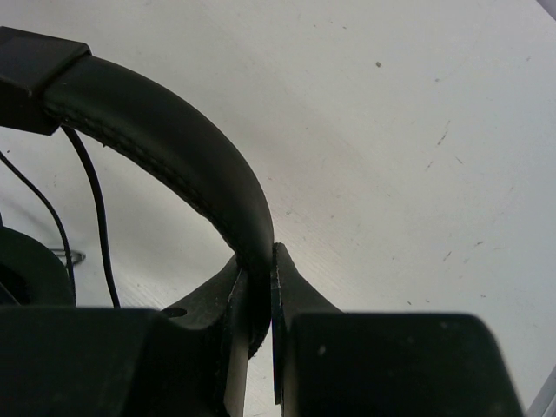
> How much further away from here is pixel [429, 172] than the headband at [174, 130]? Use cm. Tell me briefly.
Approximately 29.3cm.
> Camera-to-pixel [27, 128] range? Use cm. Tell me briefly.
8.3cm or so.
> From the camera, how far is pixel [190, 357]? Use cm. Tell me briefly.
Looks like 4.8cm.
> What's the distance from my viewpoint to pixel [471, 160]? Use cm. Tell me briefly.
Looks like 39.4cm.
